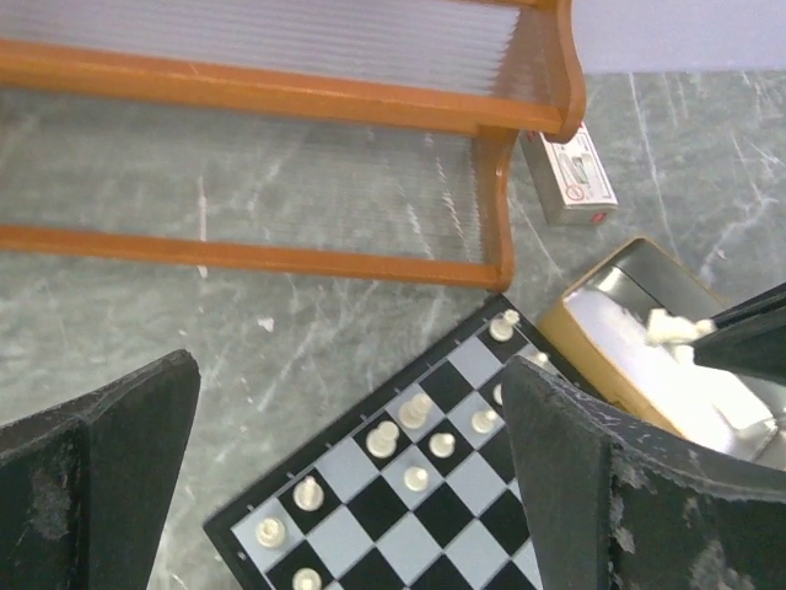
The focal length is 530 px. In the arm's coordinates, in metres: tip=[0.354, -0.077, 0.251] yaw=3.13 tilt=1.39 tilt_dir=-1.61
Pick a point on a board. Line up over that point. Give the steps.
Board: at (387, 537)
Going straight down, the gripper lands at: (310, 489)
Gap right in the image ≈ 0.051 m
Gap up in the image ≈ -0.027 m
Image right, in the arm's axes = (cos(yaw), sin(yaw)) = (cos(3.13), sin(3.13)) = (-1.000, 0.012)
Image up, in the arm's axes = (-sin(yaw), cos(yaw)) = (-0.012, -1.000)
Move = gap right * image right + gap up * image up = 0.051 * (-1.000, 0.012) + (-0.027) * (-0.012, -1.000) = (-0.051, 0.028) m
New position = tip + move = (0.354, -0.077) + (-0.051, 0.028) = (0.303, -0.049) m
Distance to move = sqrt((-0.051)^2 + 0.028^2) = 0.058 m
Lined up before moving (within 0.02 m)? 0.058 >= 0.02, so no
